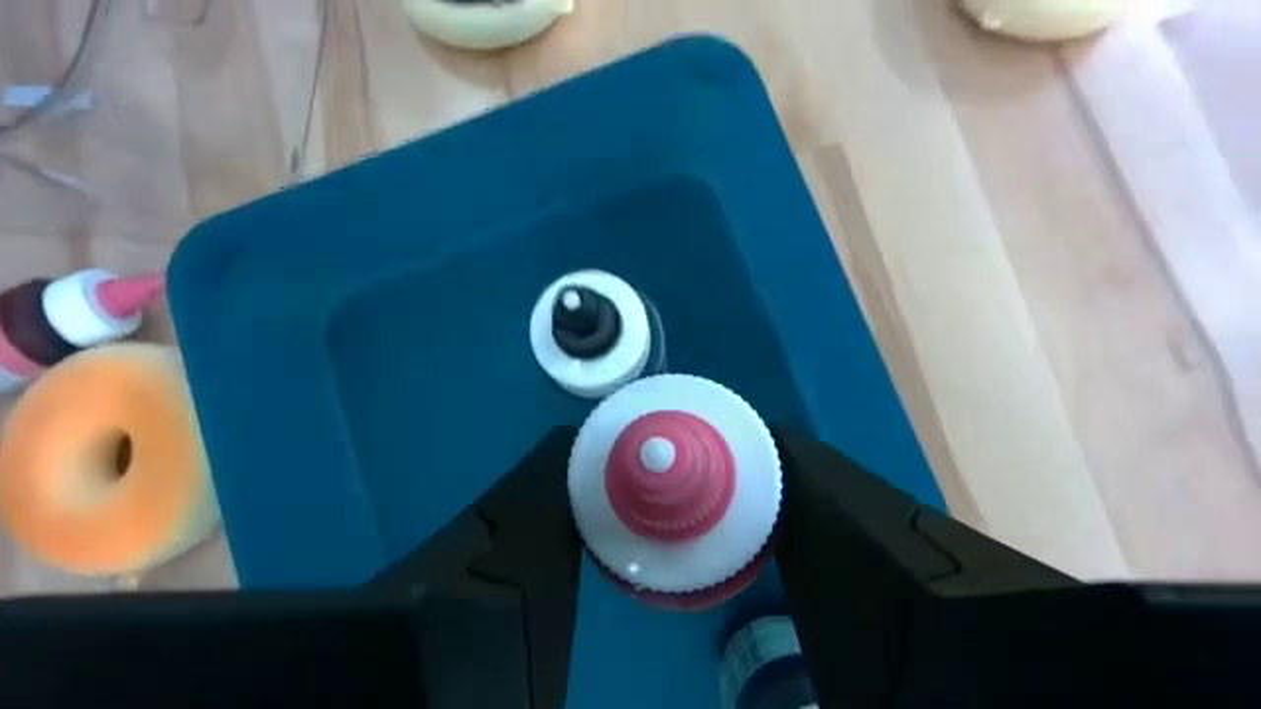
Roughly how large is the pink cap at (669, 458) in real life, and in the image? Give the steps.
Actual span ≈ 1.6 cm
Edges: (669, 412), (669, 540)
Apparent span = 540 - 412 = 128 px
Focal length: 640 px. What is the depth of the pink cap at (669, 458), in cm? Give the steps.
Depth = focal length × actual span / apparent span = 640 × 1.6 / 128 = 8.0 cm
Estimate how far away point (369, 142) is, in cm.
26.3
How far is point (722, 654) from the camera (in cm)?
22.0
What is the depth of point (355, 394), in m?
0.246
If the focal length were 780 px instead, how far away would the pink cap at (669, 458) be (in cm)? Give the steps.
Depth = focal length × actual span / apparent span = 780 × 1.6 / 128 = 9.8 cm
